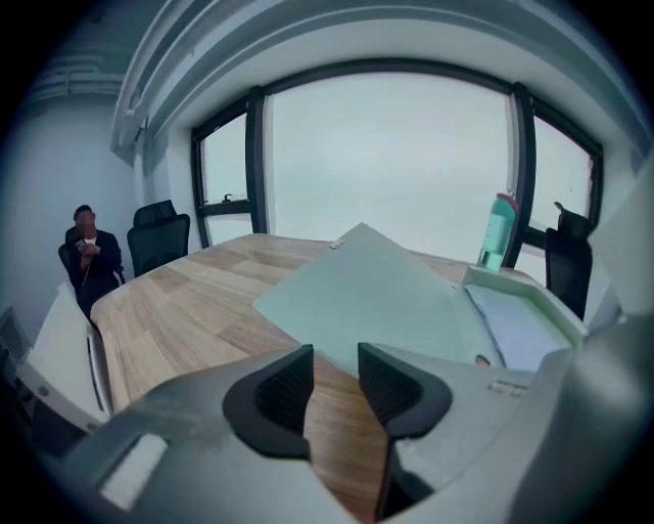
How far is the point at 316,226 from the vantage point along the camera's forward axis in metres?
1.009

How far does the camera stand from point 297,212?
1.017 m

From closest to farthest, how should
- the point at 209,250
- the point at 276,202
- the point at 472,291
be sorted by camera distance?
the point at 472,291
the point at 209,250
the point at 276,202

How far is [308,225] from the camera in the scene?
1029mm

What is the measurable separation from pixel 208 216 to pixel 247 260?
56.60 inches

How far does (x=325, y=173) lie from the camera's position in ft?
2.800

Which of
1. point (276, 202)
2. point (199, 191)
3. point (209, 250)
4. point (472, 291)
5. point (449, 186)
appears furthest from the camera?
point (199, 191)

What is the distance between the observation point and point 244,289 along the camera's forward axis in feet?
1.000

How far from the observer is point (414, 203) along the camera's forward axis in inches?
29.45

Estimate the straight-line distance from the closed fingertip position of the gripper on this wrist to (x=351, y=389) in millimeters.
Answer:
82

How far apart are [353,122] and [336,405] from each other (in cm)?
110.7

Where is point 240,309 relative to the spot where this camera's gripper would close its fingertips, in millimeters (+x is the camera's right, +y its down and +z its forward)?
(-167, 25, 134)

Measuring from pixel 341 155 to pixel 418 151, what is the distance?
0.423 meters

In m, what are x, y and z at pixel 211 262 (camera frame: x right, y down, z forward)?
(-0.392, -0.009, 0.431)

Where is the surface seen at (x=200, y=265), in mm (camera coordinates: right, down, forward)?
(-417, 1, 409)

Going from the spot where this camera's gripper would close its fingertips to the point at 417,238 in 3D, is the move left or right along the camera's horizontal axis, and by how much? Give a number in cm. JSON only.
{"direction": "right", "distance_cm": 49.4}

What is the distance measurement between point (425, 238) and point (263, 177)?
115.8 cm

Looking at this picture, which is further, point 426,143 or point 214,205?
point 214,205

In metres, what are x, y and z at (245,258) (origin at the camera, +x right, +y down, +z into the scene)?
(-0.279, -0.022, 0.468)

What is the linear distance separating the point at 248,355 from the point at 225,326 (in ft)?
0.243

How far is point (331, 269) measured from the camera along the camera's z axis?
0.587 feet

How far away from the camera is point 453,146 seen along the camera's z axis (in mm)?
553

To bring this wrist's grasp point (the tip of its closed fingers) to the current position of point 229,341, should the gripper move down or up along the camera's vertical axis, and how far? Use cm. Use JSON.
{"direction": "down", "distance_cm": 5.4}

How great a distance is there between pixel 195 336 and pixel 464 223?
3.680 feet

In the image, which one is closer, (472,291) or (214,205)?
(472,291)

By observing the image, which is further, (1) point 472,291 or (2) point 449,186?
(2) point 449,186

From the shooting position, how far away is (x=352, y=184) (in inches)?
32.62
